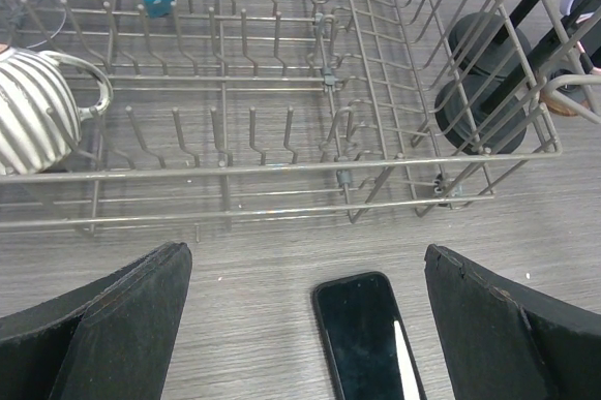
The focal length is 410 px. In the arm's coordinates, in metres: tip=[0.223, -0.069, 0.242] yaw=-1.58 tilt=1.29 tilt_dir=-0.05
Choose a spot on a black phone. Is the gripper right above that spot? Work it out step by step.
Black phone: at (381, 396)
Going straight down, the gripper lands at: (268, 324)
Offset right in the image ≈ 0.098 m
Offset up in the image ≈ -0.059 m
Image right, in the arm's axes = (cos(yaw), sin(yaw)) = (cos(-1.58), sin(-1.58)) = (-0.009, -1.000)
Image up, in the arm's axes = (-sin(yaw), cos(yaw)) = (1.000, -0.009)
Move = offset right × image right + offset up × image up = 0.098 × (-0.009, -1.000) + (-0.059) × (1.000, -0.009) = (-0.060, -0.097) m
Goal = tip + move = (0.223, -0.069) + (-0.060, -0.097) = (0.163, -0.166) m
Length of the move = √((-0.060)² + (-0.097)²) = 0.114 m
Lined up (within 0.02 m)? 0.114 ≥ 0.02, so no
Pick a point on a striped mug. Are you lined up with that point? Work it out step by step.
Striped mug: at (33, 117)
Going straight down, the gripper lands at: (268, 324)
Offset right in the image ≈ -0.169 m
Offset up in the image ≈ 0.116 m
Image right, in the arm's axes = (cos(yaw), sin(yaw)) = (cos(-1.58), sin(-1.58)) = (-0.009, -1.000)
Image up, in the arm's axes = (-sin(yaw), cos(yaw)) = (1.000, -0.009)
Move = offset right × image right + offset up × image up = -0.169 × (-0.009, -1.000) + 0.116 × (1.000, -0.009) = (0.118, 0.168) m
Goal = tip + move = (0.223, -0.069) + (0.118, 0.168) = (0.341, 0.099) m
Length of the move = √(0.118² + 0.168²) = 0.205 m
Lined up (within 0.02 m)? 0.205 ≥ 0.02, so no
